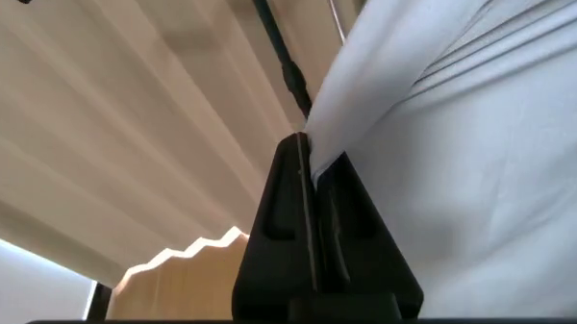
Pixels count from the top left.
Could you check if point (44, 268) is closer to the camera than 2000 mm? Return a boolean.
True
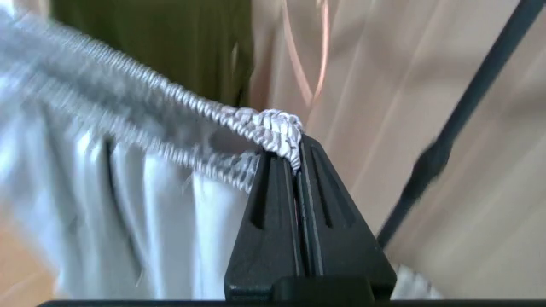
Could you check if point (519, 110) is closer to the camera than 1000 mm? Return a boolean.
True
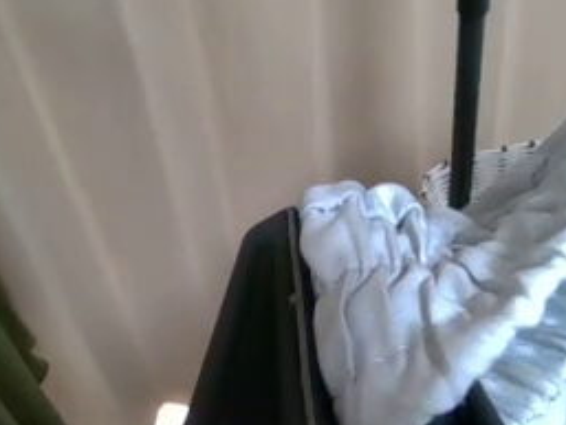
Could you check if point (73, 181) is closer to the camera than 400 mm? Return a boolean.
False
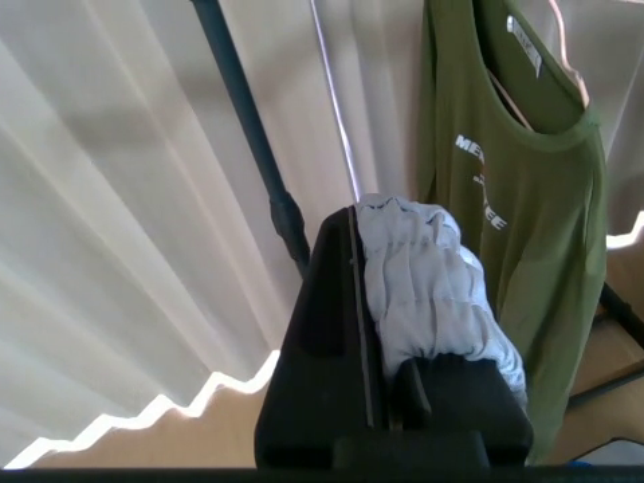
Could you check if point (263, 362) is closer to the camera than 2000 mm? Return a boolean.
True
